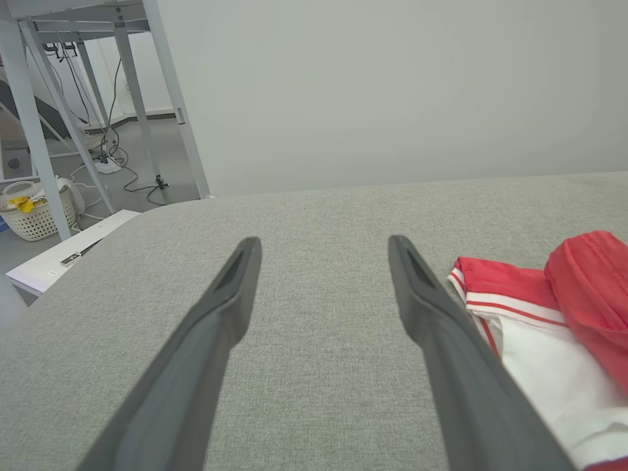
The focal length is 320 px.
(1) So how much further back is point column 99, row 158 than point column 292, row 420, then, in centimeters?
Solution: Close to 167.1 cm.
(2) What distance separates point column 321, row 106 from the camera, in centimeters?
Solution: 57.6 cm or so.
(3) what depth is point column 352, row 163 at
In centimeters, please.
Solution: The depth is 63.4 cm.
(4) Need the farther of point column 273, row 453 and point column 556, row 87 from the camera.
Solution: My answer is point column 556, row 87.
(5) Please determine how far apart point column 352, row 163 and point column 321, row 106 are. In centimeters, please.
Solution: They're about 12.5 cm apart.
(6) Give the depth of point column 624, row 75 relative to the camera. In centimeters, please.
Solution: Close to 56.0 cm.
